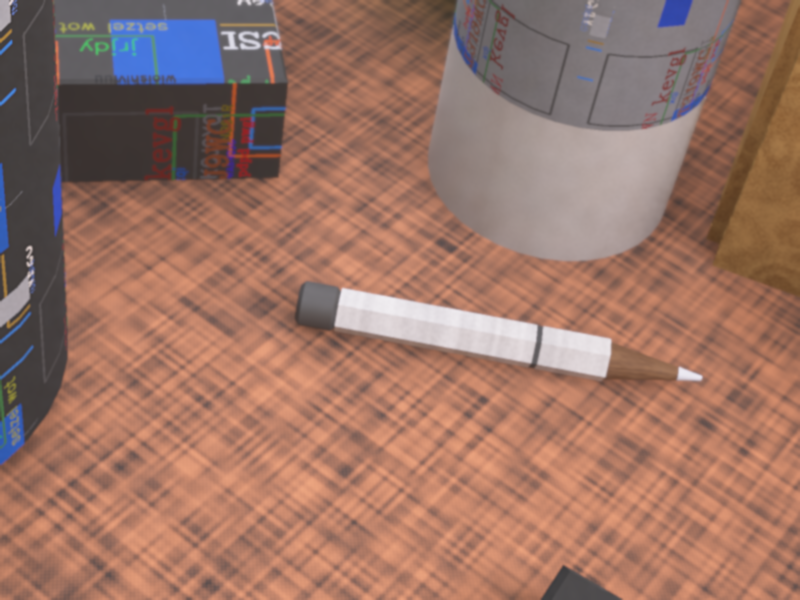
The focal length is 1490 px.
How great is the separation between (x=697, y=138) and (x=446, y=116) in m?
0.078

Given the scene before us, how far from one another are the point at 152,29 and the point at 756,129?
13.8 cm

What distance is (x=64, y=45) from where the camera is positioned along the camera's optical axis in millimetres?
328

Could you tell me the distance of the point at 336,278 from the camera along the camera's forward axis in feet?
1.093

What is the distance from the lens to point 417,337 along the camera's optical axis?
1.038 feet

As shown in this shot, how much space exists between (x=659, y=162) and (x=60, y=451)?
145 mm

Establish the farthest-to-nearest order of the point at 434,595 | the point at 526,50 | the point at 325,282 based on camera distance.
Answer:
the point at 325,282
the point at 526,50
the point at 434,595

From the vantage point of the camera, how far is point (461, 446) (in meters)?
0.305

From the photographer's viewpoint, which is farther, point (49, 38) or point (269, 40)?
point (269, 40)

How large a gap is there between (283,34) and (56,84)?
0.482ft

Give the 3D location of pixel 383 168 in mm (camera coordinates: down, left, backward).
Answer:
(-32, 4, -360)

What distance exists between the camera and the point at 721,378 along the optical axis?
1.077ft

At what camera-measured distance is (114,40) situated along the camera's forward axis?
332mm

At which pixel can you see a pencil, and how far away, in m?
(476, 335), 0.316 m

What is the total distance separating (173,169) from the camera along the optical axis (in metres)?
0.344

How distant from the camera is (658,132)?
1.061 ft

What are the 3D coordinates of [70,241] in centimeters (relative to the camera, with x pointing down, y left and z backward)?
(-1.3, 7.3, -33.0)

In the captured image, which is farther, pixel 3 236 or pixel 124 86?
pixel 124 86
